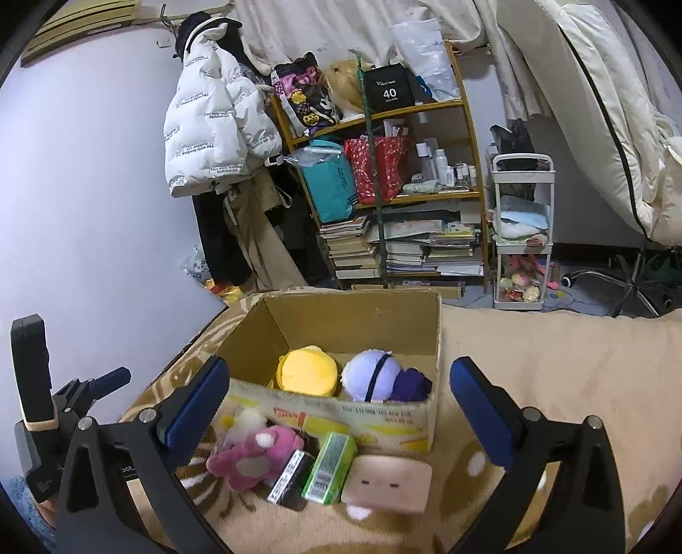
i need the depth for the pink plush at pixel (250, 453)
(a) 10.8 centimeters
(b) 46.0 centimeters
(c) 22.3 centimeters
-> (c) 22.3 centimeters
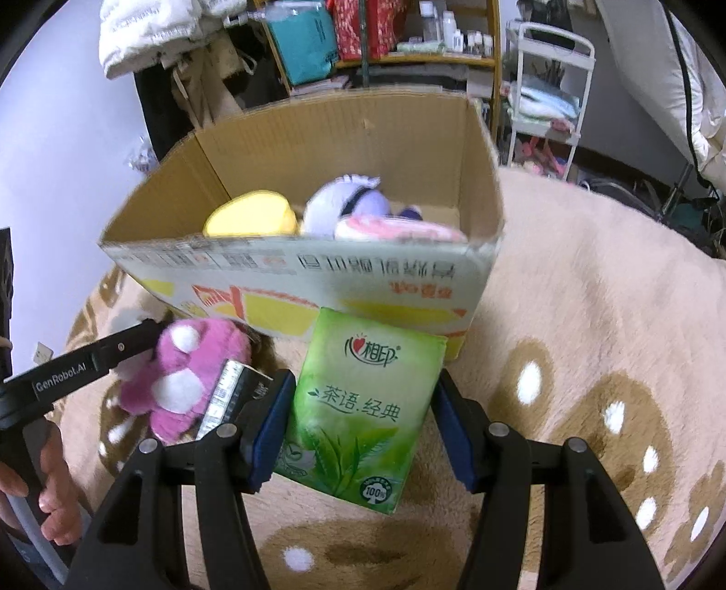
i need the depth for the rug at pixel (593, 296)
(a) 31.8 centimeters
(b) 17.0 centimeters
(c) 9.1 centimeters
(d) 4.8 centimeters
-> (b) 17.0 centimeters
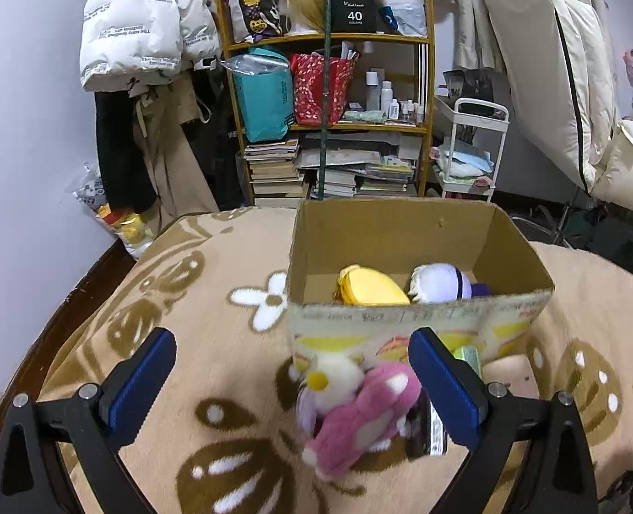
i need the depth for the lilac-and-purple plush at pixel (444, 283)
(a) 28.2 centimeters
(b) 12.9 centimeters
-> (a) 28.2 centimeters
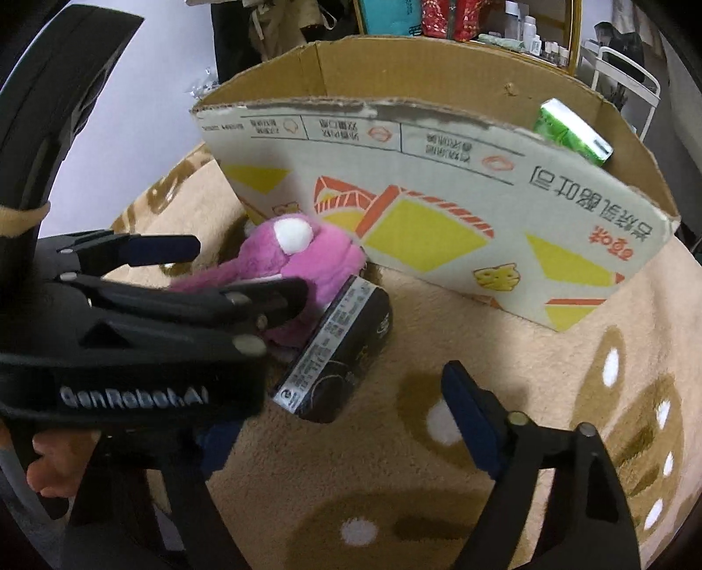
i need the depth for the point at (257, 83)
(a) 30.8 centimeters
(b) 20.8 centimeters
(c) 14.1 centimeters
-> (c) 14.1 centimeters
